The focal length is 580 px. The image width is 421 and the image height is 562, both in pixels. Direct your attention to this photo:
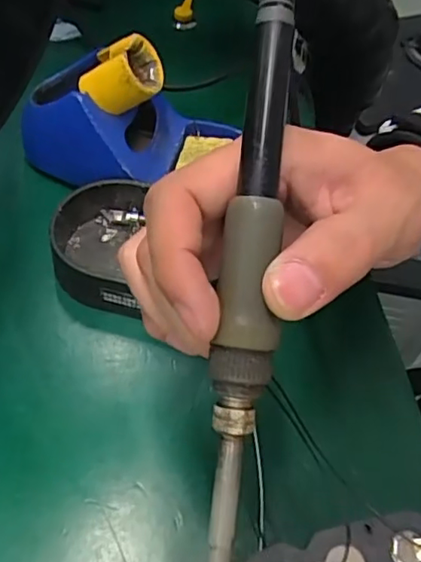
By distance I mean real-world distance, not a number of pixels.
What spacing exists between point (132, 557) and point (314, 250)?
0.167 m

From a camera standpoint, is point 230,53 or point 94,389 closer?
point 94,389

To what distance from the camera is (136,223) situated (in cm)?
35.4

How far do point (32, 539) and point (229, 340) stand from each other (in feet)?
0.504

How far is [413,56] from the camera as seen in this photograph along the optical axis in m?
0.956

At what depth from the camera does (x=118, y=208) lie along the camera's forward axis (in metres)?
0.359

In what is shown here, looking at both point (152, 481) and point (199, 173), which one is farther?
point (152, 481)

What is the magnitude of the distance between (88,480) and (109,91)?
0.685 feet

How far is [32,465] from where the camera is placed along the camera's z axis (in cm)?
27.7

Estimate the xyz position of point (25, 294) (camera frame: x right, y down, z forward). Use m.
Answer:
(-0.107, 0.008, 0.330)

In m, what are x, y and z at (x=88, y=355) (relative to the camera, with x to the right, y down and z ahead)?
(-0.066, 0.040, 0.311)

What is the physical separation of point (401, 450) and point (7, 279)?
0.234m

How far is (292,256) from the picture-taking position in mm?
171

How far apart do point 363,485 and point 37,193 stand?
0.258m

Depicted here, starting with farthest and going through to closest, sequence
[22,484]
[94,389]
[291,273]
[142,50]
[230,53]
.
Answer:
[230,53]
[142,50]
[94,389]
[22,484]
[291,273]

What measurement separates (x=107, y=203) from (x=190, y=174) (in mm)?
189

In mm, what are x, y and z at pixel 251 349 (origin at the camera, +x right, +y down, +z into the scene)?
(12, 20, 171)

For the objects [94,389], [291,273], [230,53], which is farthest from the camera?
[230,53]

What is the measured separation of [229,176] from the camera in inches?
7.21

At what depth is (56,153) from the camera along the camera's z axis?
35.8 cm

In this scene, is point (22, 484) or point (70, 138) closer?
point (22, 484)

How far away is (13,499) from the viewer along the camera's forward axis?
0.878 feet

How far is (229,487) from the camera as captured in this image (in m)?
0.179
